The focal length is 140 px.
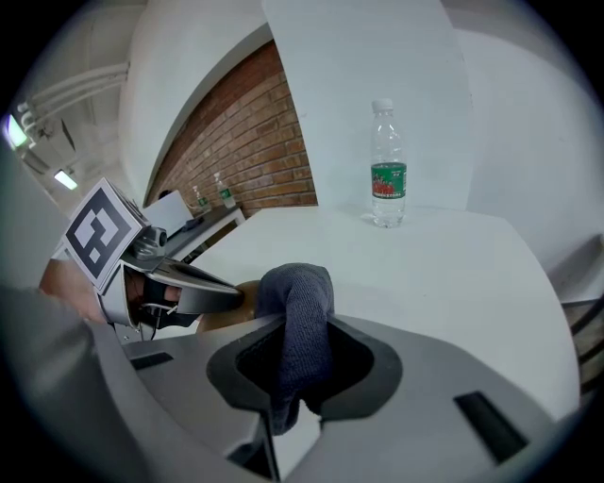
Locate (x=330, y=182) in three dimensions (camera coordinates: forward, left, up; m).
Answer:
(0.369, -0.066, 0.165)

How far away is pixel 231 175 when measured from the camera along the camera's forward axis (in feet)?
2.436

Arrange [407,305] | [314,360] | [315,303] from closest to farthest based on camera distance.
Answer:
[314,360] < [315,303] < [407,305]

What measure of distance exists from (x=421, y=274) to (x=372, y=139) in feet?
0.736

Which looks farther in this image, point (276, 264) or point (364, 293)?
point (276, 264)

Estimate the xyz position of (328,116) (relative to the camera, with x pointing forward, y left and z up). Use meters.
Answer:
(0.266, -0.052, 0.294)

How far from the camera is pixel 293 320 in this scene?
8.2cm

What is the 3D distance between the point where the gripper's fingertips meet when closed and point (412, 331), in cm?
12.2

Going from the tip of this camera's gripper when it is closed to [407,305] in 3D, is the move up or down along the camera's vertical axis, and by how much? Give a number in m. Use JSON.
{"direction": "down", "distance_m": 0.019}

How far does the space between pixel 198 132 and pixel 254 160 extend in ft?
1.655

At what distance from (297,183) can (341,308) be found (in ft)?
1.888

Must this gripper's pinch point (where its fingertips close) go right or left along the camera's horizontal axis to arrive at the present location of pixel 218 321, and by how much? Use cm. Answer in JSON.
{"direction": "left", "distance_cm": 9.7}

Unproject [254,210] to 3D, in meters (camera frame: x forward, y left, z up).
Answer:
(0.840, 0.322, 0.197)

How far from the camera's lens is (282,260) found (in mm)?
258

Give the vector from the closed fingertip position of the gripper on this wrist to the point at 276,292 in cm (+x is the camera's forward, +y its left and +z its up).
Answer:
(0.5, 1.8, 1.2)

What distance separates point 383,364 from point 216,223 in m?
0.879

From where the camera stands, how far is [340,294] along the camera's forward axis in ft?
0.571

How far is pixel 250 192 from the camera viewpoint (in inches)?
29.97

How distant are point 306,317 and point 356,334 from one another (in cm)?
3.1

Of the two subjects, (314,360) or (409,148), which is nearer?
(314,360)

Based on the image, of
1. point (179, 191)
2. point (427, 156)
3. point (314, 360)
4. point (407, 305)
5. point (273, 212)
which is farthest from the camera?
point (179, 191)

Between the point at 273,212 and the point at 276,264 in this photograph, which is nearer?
the point at 276,264

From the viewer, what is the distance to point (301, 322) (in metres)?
0.080

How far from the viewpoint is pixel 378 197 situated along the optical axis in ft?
0.762

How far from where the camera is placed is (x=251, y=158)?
0.619 m

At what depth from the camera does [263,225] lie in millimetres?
410

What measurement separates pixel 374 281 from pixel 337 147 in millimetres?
312
